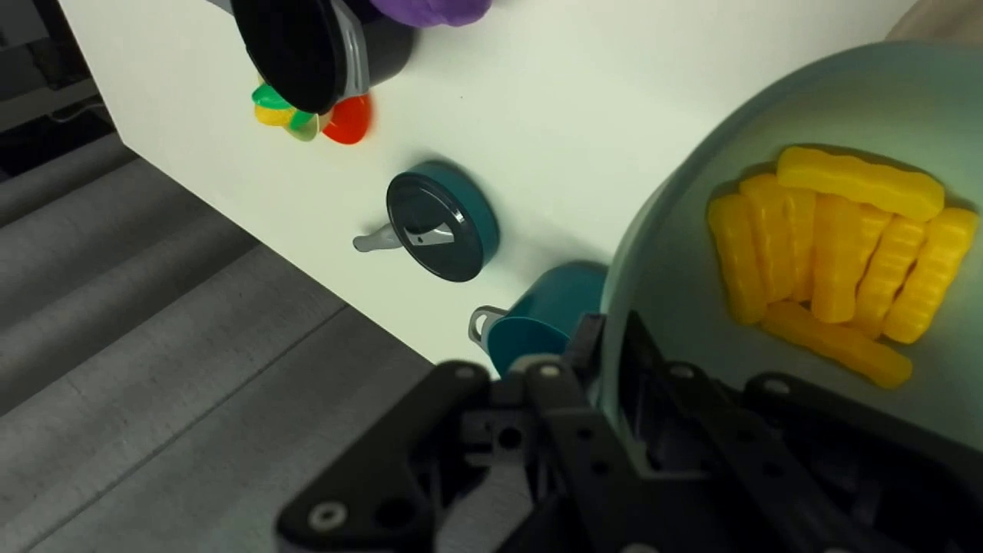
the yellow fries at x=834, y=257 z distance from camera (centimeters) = 19
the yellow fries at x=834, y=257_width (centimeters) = 8
